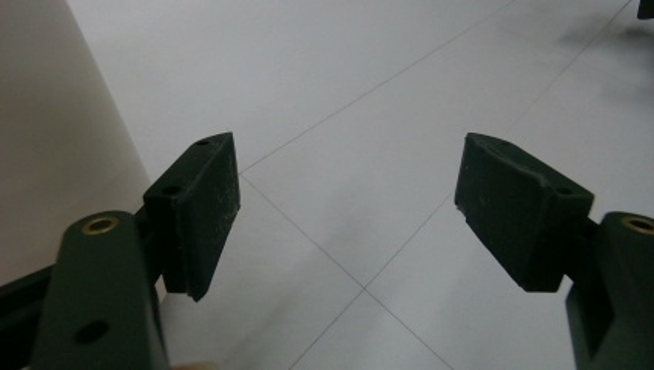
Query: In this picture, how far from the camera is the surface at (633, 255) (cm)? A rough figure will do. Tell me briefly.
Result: 6 cm.
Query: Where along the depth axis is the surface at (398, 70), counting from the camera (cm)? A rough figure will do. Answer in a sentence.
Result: It's roughly 27 cm from the lens.
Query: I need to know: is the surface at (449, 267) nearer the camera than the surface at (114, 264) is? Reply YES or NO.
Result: NO
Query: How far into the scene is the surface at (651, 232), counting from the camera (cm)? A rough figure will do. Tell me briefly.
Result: Around 7 cm.
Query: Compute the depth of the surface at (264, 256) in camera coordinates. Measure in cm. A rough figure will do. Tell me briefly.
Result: Maybe 16 cm.
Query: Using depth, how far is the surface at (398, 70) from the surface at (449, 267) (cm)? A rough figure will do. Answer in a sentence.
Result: I'd say 17 cm.
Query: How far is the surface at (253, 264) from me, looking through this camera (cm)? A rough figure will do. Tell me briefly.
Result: About 15 cm.
